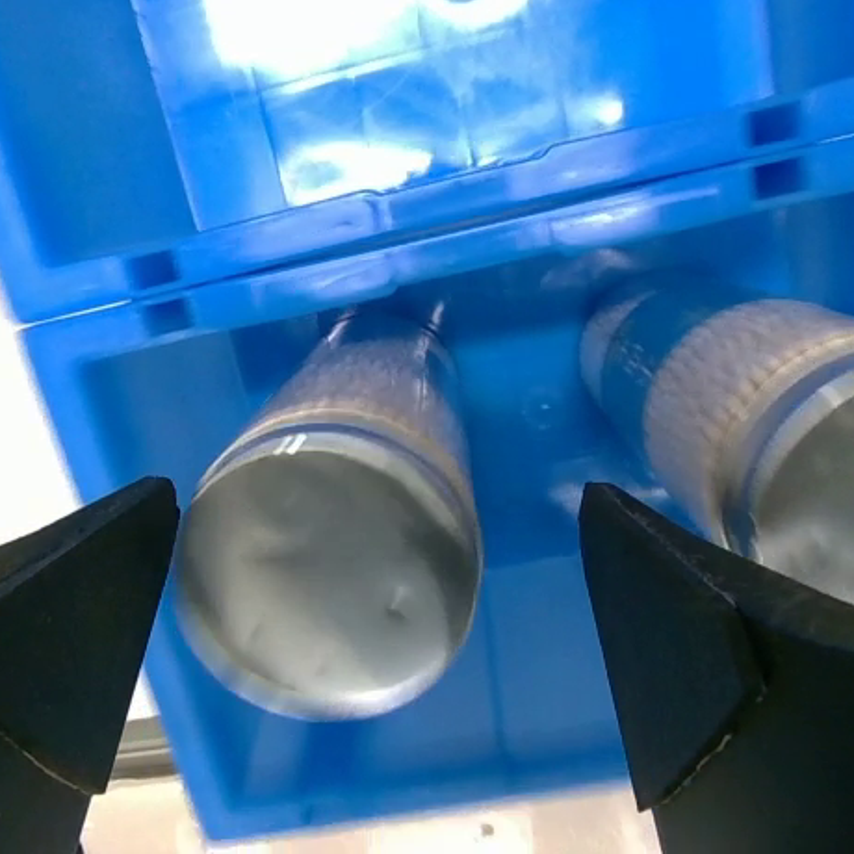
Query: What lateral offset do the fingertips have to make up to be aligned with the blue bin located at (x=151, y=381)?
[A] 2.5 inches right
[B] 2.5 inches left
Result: B
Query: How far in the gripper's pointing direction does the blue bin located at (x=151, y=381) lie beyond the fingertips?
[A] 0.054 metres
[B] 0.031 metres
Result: A
